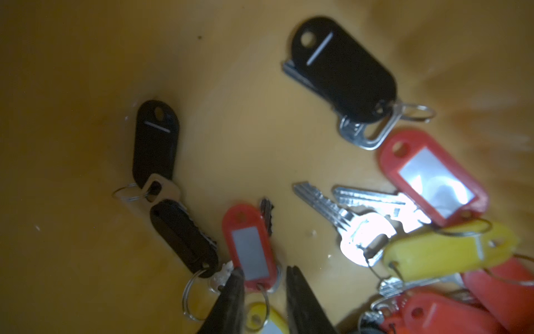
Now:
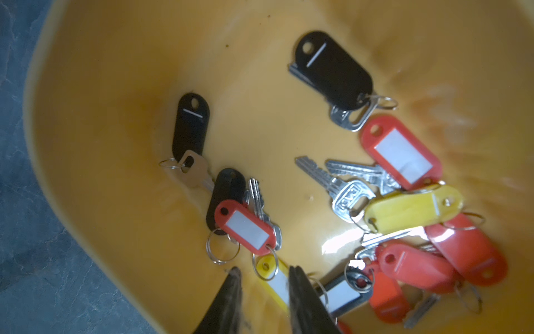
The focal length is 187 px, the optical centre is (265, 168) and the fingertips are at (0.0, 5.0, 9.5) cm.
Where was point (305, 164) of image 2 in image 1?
[305, 191]
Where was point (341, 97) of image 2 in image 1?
[354, 106]
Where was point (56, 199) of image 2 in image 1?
out of view
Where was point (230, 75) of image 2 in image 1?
[205, 77]
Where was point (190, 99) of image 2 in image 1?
[153, 109]
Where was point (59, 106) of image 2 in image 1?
out of view
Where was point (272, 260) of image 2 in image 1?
[262, 311]
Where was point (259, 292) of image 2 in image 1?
out of view
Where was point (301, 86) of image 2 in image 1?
[300, 91]
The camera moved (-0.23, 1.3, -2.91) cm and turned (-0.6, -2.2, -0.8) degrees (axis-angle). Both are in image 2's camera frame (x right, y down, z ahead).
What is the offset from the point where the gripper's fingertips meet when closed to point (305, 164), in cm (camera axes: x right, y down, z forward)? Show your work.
In image 1: (305, 191)
Lens distortion: small
Without the rotation = (305, 191) rotated by (0.6, 2.2, 0.8) degrees = (312, 190)
Parallax in y = 190 - 164 = 26 px
Pixels from centre = 190 - 168 = 22 px
Depth = (focal length * move down - pixels from centre * move ahead) / parallax = (187 * 1.3 - 22 * (-2.91)) / 26 = (243.1 - (-64.02)) / 26 = 307.12 / 26 = 11.8 cm
Right of the camera = (x - centre x) * depth / focal length = (305 - 265) * 11.8 / 187 = 2.5 cm
Down from the camera = (y - centre y) * depth / focal length = (164 - 168) * 11.8 / 187 = -0.3 cm
Offset = (right, down, depth) - fingertips = (2.5, -0.3, 11.8) - (0.0, 5.0, 9.5) = (2.5, -5.3, 2.3) cm
Is that point where the fingertips would close? no
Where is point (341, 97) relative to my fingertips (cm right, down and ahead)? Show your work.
In image 1: (354, 106)
Lens distortion: small
Without the rotation = (354, 106) rotated by (0.6, 2.2, 0.8) degrees = (364, 104)
Parallax in x = 364 - 341 = 23 px
Pixels from centre = 364 - 265 = 99 px
Depth = (focal length * move right - pixels from centre * move ahead) / parallax = (187 * (-0.23) - 99 * (-2.91)) / 23 = (-43.01 - (-288.09)) / 23 = 245.08 / 23 = 10.7 cm
Right of the camera ≈ 4.4 cm
Down from the camera ≈ -3.8 cm
Offset = (right, down, depth) - fingertips = (4.4, -3.8, 10.7) - (0.0, 5.0, 9.5) = (4.4, -8.8, 1.2) cm
Is that point where the fingertips would close? no
